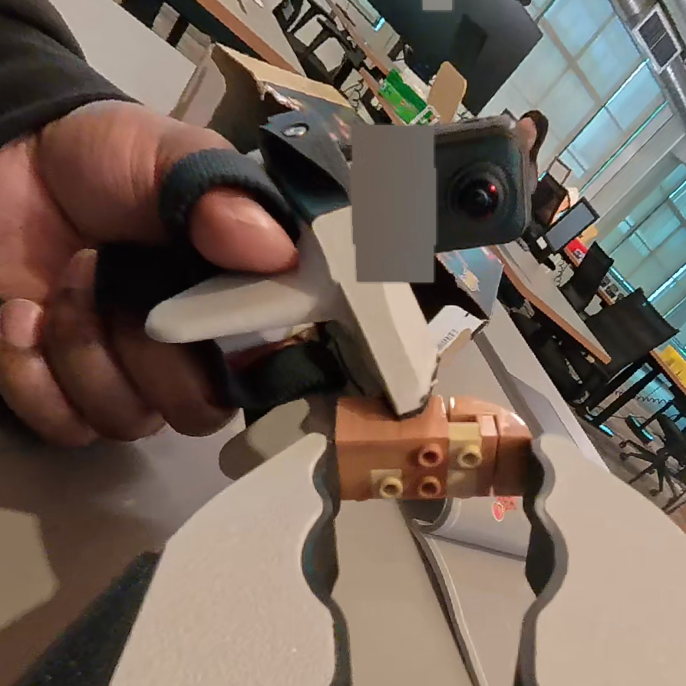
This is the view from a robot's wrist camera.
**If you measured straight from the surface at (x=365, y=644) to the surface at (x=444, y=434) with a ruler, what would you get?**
154 mm

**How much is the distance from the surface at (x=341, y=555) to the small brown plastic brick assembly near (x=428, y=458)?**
165 mm

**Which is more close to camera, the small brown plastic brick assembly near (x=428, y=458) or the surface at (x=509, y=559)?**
The small brown plastic brick assembly near (x=428, y=458)

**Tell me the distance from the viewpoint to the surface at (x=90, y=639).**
76 mm

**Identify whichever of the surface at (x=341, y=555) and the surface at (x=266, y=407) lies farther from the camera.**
The surface at (x=341, y=555)

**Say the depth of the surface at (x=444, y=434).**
125 mm

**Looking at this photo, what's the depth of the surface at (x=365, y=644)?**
235 mm

